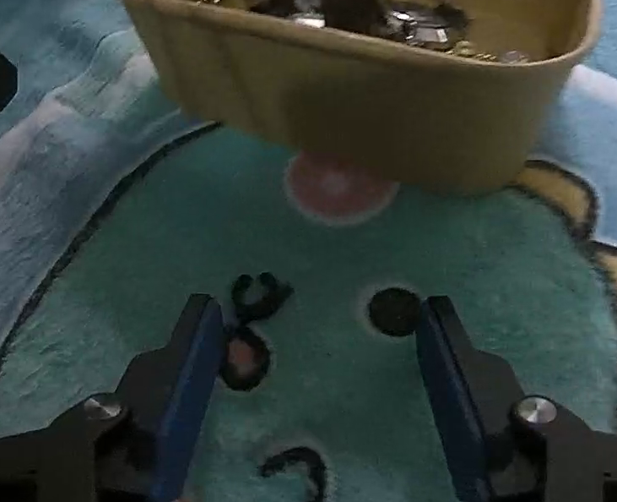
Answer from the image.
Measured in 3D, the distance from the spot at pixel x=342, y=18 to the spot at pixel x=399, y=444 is 117 millimetres.
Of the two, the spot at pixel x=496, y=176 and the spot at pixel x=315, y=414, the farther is the spot at pixel x=496, y=176.
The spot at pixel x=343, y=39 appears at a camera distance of 113 millimetres.
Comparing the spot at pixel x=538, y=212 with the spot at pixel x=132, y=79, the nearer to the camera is the spot at pixel x=538, y=212.
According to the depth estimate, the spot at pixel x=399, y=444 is 114 millimetres from the camera.
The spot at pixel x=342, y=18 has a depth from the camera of 140 millimetres.
